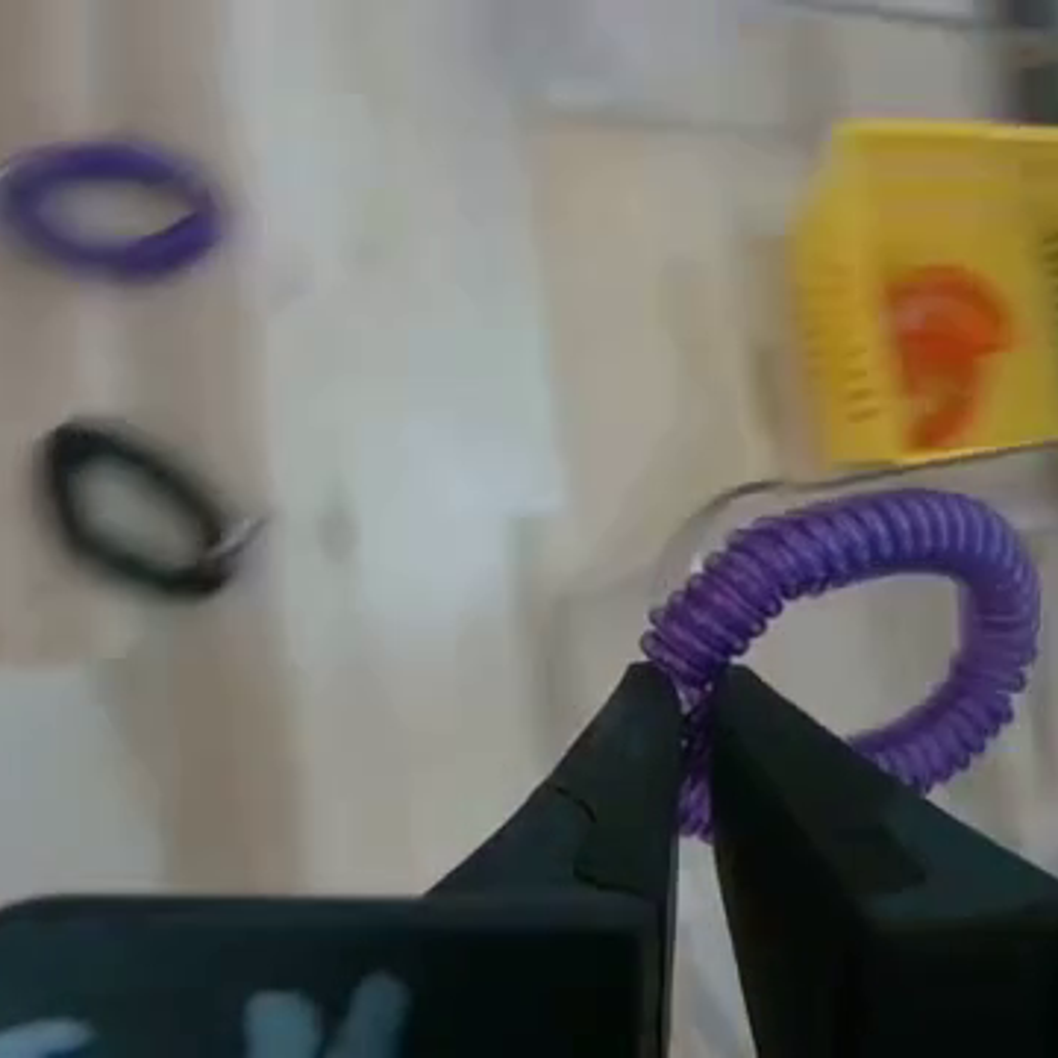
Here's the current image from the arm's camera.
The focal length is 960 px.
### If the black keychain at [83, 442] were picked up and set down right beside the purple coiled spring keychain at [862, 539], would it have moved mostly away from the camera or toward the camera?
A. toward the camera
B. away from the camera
A.

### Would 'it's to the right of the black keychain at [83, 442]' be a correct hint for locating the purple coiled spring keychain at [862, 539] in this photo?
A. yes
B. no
A.

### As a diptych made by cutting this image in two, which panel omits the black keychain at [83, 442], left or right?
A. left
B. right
B.

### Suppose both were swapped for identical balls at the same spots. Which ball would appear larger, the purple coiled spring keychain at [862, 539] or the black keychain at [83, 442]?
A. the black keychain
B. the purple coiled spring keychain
B.

